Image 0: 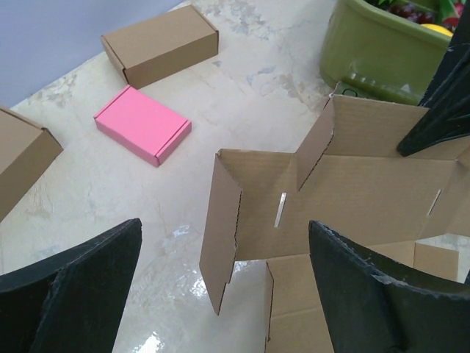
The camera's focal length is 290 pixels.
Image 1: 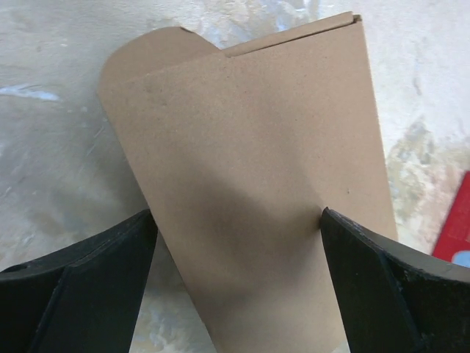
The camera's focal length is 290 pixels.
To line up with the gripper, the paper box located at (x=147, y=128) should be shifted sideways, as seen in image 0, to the right.
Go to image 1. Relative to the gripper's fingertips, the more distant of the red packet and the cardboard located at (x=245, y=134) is the red packet.
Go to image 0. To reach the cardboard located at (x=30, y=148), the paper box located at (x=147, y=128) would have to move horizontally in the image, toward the left.
